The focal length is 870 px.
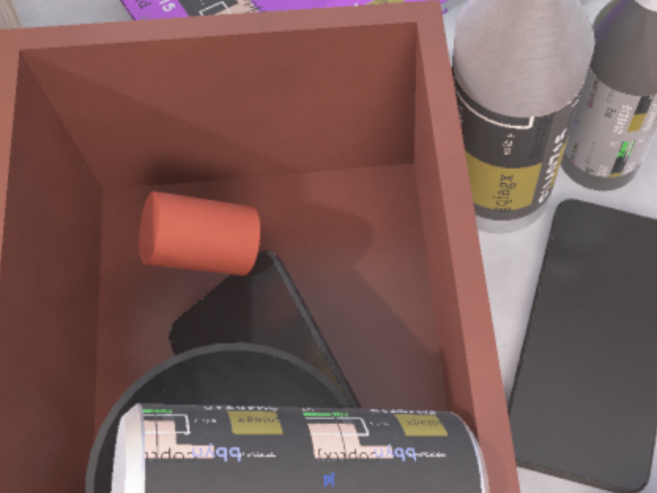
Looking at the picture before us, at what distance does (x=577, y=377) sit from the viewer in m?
0.43

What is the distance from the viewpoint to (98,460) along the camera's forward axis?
34.3 cm

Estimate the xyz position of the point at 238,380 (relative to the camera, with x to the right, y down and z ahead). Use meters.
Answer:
(-0.037, 0.057, 0.371)

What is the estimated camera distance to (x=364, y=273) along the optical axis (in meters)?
0.47

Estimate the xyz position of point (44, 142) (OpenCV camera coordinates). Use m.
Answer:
(-0.129, -0.047, 0.426)

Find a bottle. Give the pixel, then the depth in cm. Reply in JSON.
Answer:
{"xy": [522, 70], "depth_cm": 36.5}

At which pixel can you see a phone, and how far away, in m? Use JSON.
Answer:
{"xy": [597, 347], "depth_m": 0.438}

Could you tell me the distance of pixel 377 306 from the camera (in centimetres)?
46.5

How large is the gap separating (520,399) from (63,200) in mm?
245

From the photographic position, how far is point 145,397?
35.7 centimetres

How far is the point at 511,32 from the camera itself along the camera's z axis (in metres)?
0.36

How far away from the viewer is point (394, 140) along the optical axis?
0.48 metres

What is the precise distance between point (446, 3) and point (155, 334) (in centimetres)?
27.9

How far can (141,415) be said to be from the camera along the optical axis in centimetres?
28.4
